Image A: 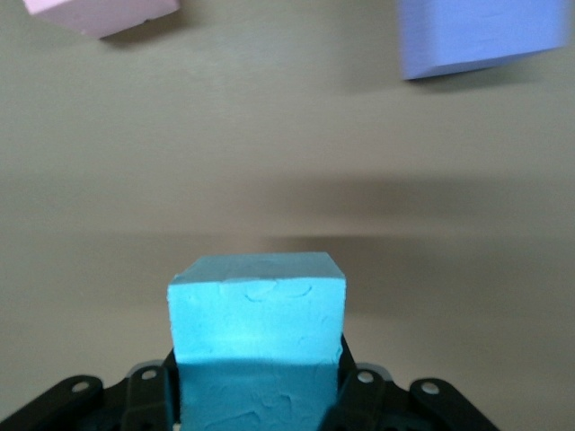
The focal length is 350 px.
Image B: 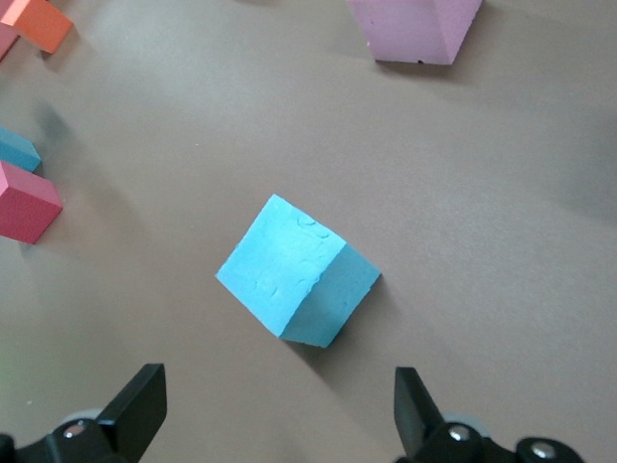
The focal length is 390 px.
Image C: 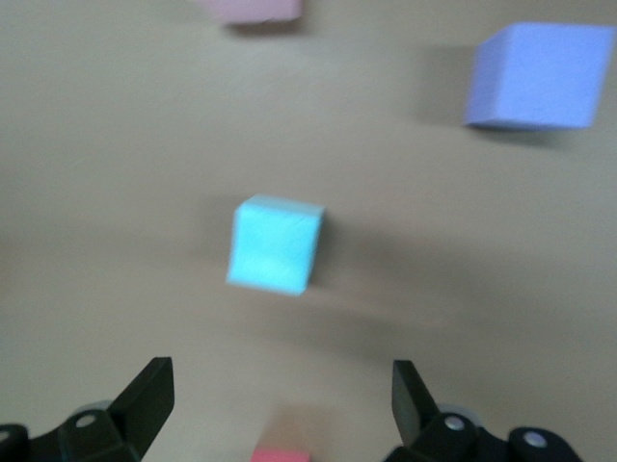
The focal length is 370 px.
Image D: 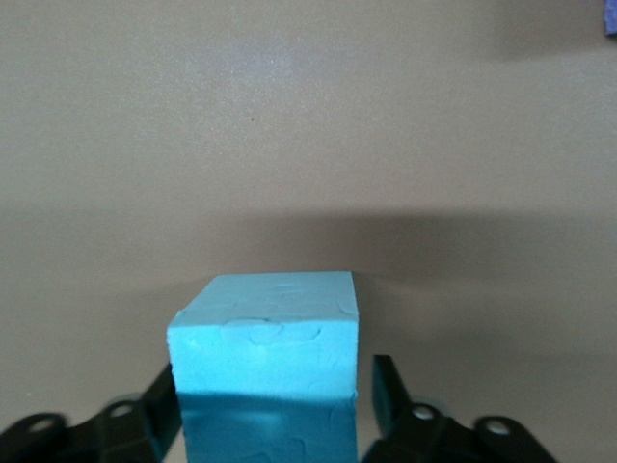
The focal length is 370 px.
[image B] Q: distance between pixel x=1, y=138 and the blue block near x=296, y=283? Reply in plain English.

The distance separating pixel x=1, y=138 and the blue block near x=296, y=283 is roughly 50.8 centimeters.

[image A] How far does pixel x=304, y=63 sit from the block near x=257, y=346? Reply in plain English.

distance from the block near x=257, y=346 to pixel x=304, y=63 is roughly 19.7 centimeters

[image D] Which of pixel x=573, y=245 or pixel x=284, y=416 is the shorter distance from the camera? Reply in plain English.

Between pixel x=573, y=245 and pixel x=284, y=416, the one more in the foreground is pixel x=284, y=416.

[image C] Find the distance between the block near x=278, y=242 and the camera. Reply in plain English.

The block near x=278, y=242 is at a depth of 28.7 centimeters.

